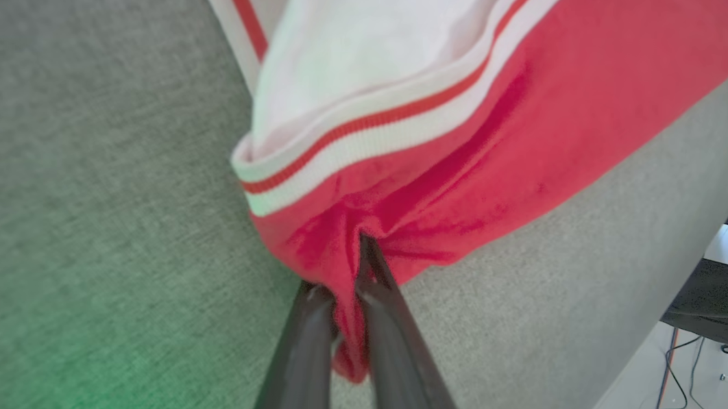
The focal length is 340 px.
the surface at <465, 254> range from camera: 13.8 centimeters
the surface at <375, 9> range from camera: 10.2 centimeters
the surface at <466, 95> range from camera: 12.3 centimeters
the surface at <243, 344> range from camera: 10.1 centimeters
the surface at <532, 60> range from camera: 14.0 centimeters
